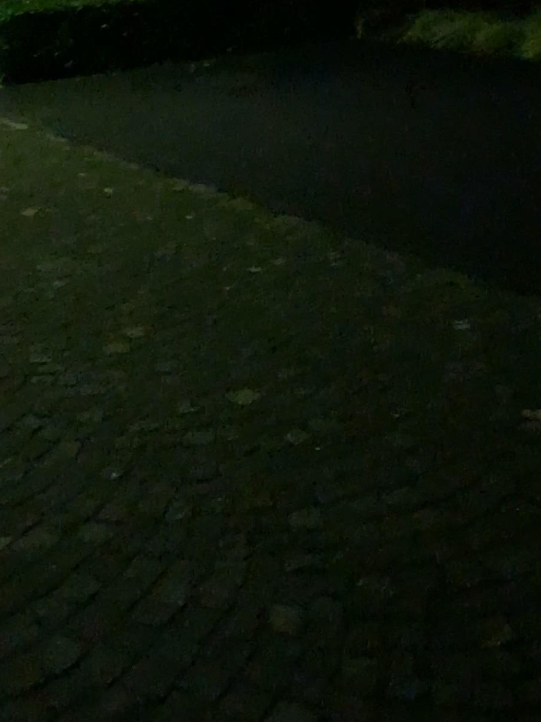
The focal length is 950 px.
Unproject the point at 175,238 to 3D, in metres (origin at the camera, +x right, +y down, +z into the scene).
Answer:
(-0.46, -0.60, 4.59)

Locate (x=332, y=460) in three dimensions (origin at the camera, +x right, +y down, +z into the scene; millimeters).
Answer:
(181, 295, 2834)

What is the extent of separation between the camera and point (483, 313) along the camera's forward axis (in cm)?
387

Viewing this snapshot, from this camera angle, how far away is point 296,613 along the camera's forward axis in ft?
7.35

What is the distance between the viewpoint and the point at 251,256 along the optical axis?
4398 mm

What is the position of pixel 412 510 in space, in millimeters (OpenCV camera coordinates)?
(383, 404, 2623)

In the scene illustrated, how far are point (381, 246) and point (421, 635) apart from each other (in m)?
2.65

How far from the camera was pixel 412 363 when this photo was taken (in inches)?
136

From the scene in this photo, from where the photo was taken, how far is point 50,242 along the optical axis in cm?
450

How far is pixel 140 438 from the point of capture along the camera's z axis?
2.92 m

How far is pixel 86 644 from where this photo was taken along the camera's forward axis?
2134 millimetres

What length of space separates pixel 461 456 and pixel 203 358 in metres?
1.02

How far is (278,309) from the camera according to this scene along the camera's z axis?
3856 mm

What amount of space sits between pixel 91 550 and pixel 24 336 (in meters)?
1.36

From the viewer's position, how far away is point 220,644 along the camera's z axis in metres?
2.14
